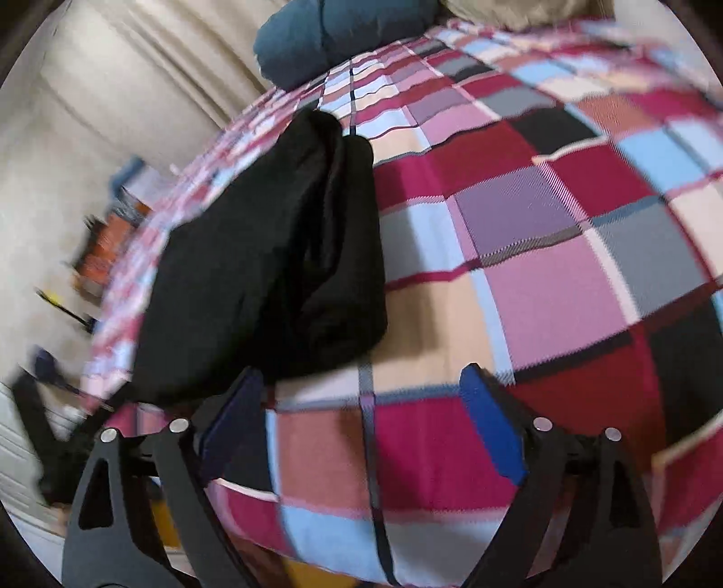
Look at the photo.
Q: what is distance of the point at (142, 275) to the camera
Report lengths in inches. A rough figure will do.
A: About 22 inches.
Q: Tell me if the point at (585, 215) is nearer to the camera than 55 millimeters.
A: no
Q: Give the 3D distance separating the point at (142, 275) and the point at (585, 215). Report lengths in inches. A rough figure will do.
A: About 33 inches.
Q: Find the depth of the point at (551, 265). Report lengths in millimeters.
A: 119 millimeters from the camera.
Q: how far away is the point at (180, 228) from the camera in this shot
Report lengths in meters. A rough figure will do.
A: It's roughly 0.30 meters from the lens.
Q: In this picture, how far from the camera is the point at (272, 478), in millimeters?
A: Close to 143 millimeters.
